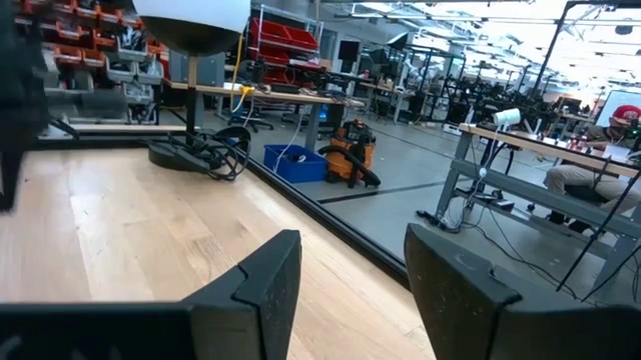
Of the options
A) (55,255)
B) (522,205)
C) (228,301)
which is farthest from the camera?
(522,205)

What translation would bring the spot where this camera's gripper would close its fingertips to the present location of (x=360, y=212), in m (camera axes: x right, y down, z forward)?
(0.282, 0.213, 2.368)

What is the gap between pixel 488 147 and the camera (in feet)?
7.689

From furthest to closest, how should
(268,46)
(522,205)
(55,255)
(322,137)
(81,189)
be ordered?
(322,137) → (268,46) → (522,205) → (81,189) → (55,255)

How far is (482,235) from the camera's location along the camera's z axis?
248.9 centimetres

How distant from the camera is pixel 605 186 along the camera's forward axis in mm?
1933

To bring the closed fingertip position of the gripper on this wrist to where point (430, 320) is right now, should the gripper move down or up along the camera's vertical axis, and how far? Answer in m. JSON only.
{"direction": "down", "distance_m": 0.019}

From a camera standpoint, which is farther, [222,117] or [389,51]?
[389,51]

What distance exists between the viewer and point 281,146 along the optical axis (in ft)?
9.587

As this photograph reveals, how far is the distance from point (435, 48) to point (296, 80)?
2.492 metres

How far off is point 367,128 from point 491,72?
111.20 inches

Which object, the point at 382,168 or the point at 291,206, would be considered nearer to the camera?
the point at 291,206

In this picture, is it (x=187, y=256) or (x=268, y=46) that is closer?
(x=187, y=256)

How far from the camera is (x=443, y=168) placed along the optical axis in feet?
13.449

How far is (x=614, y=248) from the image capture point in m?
1.783

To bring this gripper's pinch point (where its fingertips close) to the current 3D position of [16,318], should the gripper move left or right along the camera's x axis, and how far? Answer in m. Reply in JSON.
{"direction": "left", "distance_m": 0.043}

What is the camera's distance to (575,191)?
2023 mm

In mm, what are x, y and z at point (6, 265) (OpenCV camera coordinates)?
(-301, 80, 307)

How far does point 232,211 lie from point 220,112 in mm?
3167

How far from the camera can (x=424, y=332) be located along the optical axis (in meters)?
0.323

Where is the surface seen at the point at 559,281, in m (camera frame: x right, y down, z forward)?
(1.517, 0.635, 2.049)

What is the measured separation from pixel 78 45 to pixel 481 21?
4.770 metres

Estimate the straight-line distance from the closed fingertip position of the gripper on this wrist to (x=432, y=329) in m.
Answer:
0.037

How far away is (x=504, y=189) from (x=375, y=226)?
2.990ft

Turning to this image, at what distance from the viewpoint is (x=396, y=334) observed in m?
0.315

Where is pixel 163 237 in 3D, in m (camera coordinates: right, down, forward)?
(-0.193, 0.068, 0.394)

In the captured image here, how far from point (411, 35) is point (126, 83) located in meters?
4.191
